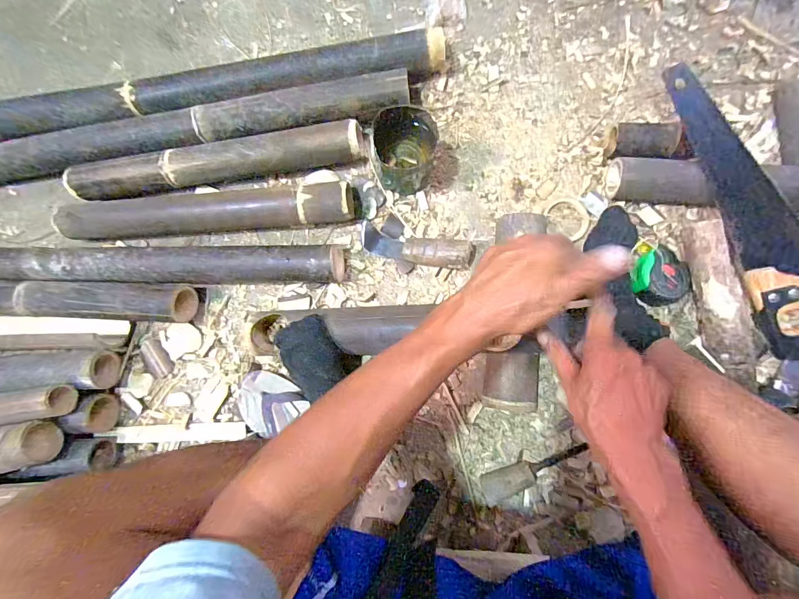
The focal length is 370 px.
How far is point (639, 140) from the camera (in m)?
0.578
